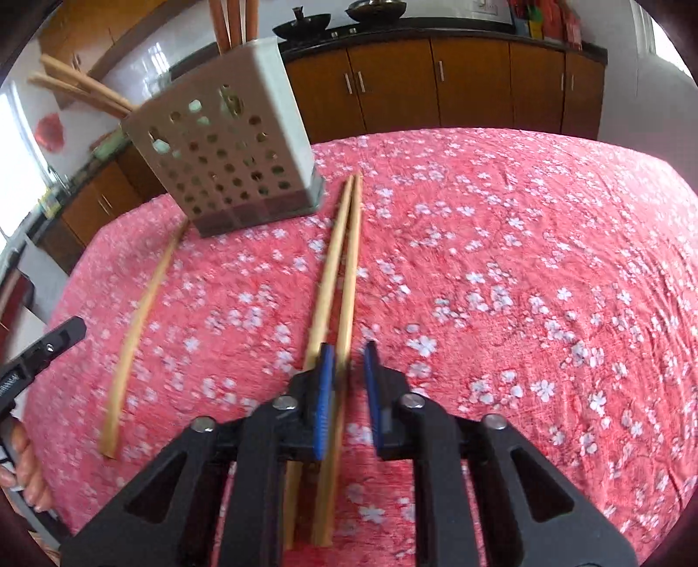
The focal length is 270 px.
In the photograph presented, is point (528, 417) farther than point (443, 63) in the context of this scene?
No

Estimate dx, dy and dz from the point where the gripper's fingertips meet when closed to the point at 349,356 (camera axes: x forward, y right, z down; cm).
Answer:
(0.0, -0.1, 0.0)

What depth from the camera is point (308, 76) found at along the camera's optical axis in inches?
36.90

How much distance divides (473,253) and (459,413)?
9.6 cm

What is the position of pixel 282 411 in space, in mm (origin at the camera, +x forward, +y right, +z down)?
(72, -20, 38)

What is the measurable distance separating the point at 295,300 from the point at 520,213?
6.76 inches

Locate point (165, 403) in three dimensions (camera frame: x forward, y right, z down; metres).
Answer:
(0.132, -0.118, 0.078)

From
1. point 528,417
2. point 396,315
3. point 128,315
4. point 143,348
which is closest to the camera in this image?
point 528,417

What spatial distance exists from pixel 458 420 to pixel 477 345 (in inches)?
2.23

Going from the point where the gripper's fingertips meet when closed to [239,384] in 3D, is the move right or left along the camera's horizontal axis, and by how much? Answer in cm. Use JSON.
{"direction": "left", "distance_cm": 6.1}

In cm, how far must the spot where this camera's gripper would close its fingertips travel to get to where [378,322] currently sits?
2.4

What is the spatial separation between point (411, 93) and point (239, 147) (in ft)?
3.969

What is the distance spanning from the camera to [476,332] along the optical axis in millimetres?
123

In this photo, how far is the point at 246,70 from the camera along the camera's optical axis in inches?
4.48

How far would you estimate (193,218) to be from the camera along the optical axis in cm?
21.7

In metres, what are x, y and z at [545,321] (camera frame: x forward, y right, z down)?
(0.115, 0.105, 0.020)

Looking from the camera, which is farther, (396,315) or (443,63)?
(443,63)

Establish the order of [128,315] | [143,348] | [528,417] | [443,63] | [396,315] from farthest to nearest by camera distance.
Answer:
1. [443,63]
2. [128,315]
3. [143,348]
4. [396,315]
5. [528,417]

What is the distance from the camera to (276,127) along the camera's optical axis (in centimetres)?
15.2

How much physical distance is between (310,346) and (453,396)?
7.5 cm

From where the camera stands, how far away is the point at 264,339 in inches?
5.83

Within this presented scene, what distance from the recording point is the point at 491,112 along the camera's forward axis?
1025mm

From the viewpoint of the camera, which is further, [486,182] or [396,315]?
[486,182]

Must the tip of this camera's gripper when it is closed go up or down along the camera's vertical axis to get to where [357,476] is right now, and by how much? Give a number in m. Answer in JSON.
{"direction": "down", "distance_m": 0.046}

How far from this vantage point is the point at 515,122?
1.041 metres

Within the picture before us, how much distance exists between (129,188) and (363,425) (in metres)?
1.966

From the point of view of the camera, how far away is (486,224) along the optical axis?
0.166m
